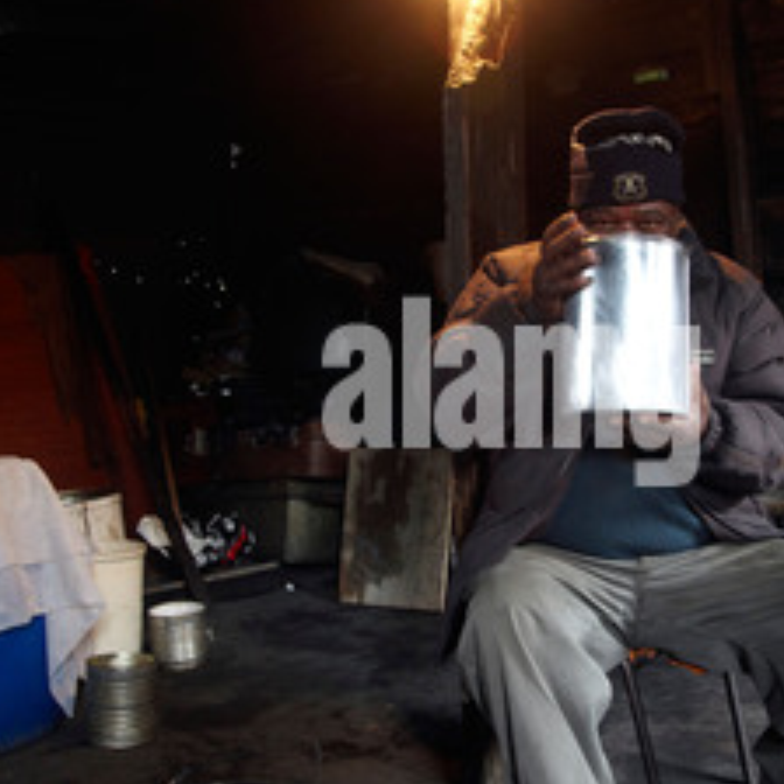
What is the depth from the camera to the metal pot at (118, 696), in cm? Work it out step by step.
Edges: (118, 653), (118, 751)
Physical size across the line of sight: about 39.4 cm
Apparent size = 751 - 653 = 98 px
Focal length: about 1020 px
Depth = focal length * physical size / apparent size = 1020 * 39.4 / 98 = 410.1 cm
